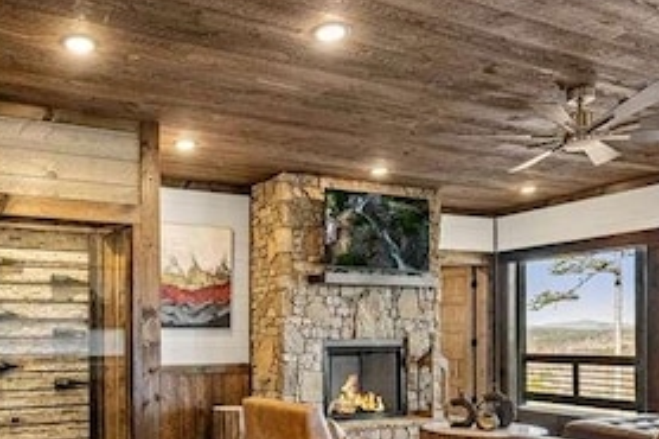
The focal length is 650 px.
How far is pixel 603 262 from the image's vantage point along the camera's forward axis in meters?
8.12

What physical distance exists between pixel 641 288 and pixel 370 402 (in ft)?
10.1

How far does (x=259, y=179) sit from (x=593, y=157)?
3.03 meters

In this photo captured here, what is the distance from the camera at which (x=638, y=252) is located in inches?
301

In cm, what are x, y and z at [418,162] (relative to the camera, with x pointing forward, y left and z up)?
(644, -74, 48)

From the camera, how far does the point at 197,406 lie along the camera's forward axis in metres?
6.21

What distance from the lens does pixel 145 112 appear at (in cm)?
453

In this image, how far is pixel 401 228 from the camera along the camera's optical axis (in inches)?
281

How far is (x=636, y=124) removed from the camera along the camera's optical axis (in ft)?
18.3

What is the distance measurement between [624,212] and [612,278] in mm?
832

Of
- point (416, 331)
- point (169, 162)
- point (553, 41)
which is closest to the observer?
point (553, 41)

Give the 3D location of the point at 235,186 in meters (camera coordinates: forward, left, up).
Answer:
(6.85, 1.02, 0.33)

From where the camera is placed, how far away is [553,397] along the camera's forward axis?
827 cm

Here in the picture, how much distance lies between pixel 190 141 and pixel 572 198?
4.68 m

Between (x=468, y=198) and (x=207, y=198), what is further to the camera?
(x=468, y=198)

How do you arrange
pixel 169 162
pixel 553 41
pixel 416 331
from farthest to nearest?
pixel 416 331
pixel 169 162
pixel 553 41

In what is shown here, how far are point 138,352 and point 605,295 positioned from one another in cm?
569

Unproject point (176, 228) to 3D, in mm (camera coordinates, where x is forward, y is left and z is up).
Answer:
(6387, 1551, -94)

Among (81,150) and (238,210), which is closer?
(81,150)

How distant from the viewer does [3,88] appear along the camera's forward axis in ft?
12.7

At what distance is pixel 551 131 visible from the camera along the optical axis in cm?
566

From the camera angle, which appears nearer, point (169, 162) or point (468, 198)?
point (169, 162)

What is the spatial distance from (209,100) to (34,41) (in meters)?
1.34
